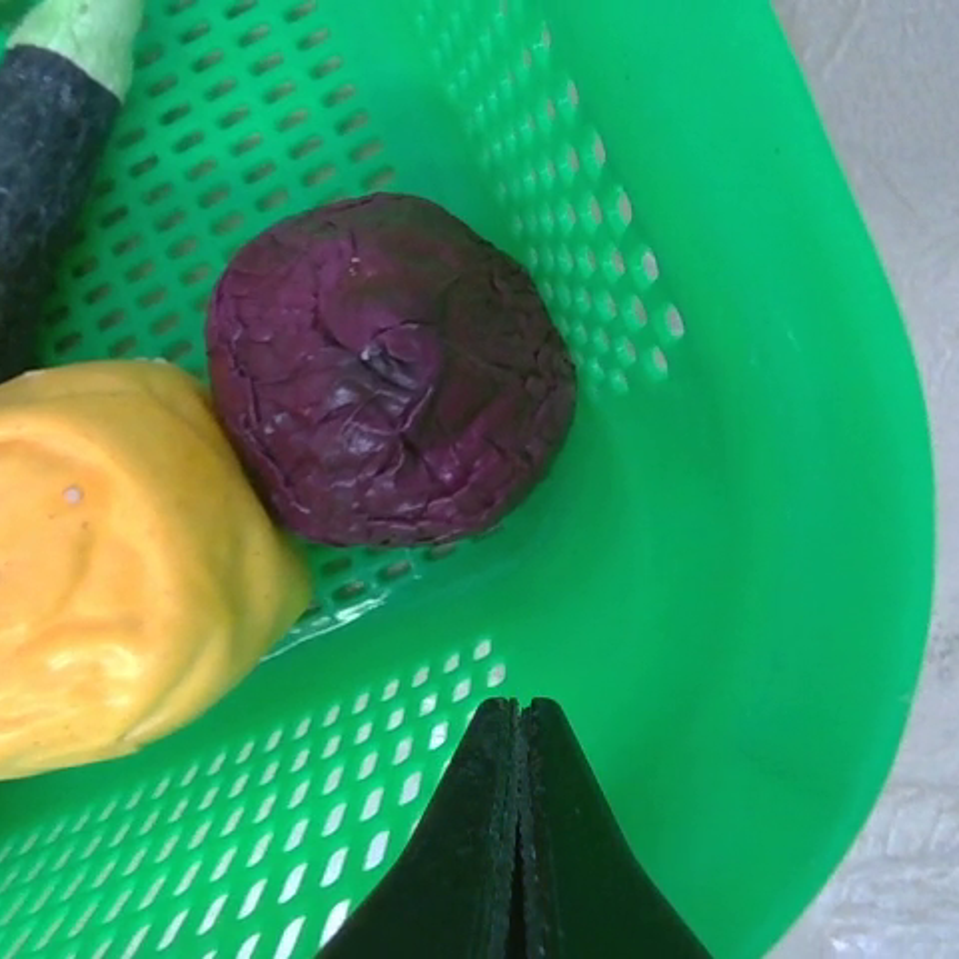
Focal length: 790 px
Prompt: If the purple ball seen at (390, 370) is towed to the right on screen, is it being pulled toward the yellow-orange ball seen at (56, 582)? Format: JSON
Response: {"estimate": "no"}

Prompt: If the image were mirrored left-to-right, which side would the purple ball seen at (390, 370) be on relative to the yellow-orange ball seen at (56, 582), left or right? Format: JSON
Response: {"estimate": "left"}

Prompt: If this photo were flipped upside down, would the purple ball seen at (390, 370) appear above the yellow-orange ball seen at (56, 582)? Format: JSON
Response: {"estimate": "no"}

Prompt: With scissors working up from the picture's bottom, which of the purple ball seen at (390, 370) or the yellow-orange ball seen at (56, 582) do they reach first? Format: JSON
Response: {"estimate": "the yellow-orange ball"}

